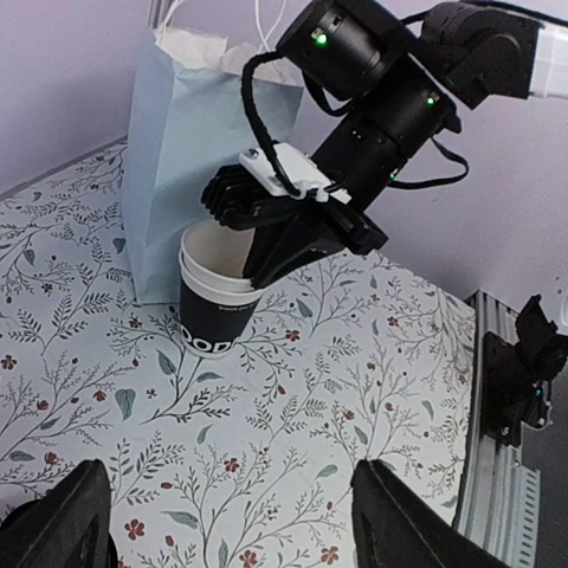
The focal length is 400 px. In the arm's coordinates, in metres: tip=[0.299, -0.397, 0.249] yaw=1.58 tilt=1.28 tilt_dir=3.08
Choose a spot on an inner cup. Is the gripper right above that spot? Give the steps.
Inner cup: at (215, 251)
Going straight down, the gripper lands: below the picture
Error right in the picture ~ 0.018 m
Error up in the picture ~ 0.265 m
Picture right, in the arm's axes = (cos(yaw), sin(yaw)) = (cos(1.58), sin(1.58)) = (-0.009, 1.000)
Picture up, in the arm's axes = (-sin(yaw), cos(yaw)) = (-1.000, -0.009)
Move = error right * picture right + error up * picture up = 0.018 * (-0.009, 1.000) + 0.265 * (-1.000, -0.009) = (-0.265, 0.016) m
Target = tip + move = (0.299, -0.397) + (-0.265, 0.016) = (0.034, -0.381) m
Length of the move = sqrt((-0.265)**2 + 0.016**2) = 0.265 m
Lined up (within 0.02 m)? 0.265 >= 0.02, so no
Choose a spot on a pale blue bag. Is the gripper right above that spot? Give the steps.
Pale blue bag: at (189, 130)
Going straight down, the gripper lands: below the picture
Error right in the picture ~ -0.027 m
Error up in the picture ~ 0.281 m
Picture right, in the arm's axes = (cos(yaw), sin(yaw)) = (cos(1.58), sin(1.58)) = (-0.009, 1.000)
Picture up, in the arm's axes = (-sin(yaw), cos(yaw)) = (-1.000, -0.009)
Move = error right * picture right + error up * picture up = -0.027 * (-0.009, 1.000) + 0.281 * (-1.000, -0.009) = (-0.281, -0.030) m
Target = tip + move = (0.299, -0.397) + (-0.281, -0.030) = (0.018, -0.427) m
Length of the move = sqrt((-0.281)**2 + (-0.030)**2) = 0.283 m
Lined up (within 0.02 m)? 0.283 >= 0.02, so no
